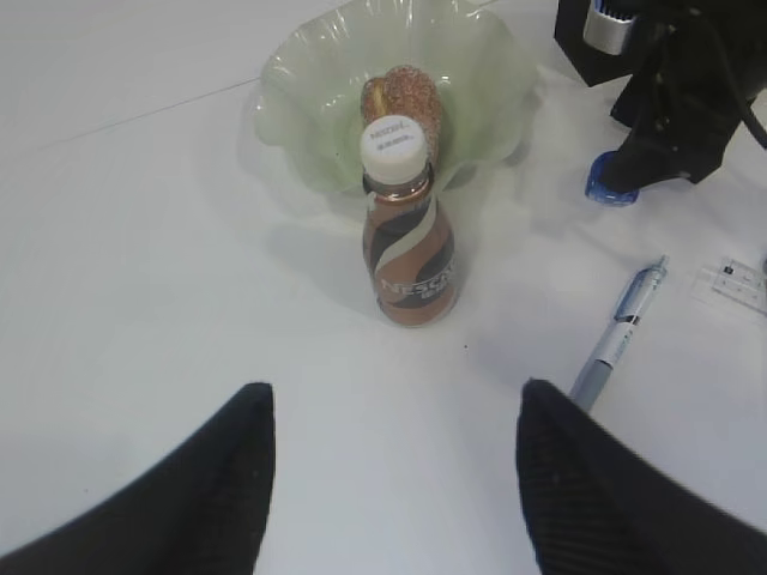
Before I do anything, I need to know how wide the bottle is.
approximately 46 millimetres

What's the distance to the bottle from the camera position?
approximately 325 millimetres

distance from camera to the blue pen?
approximately 392 millimetres

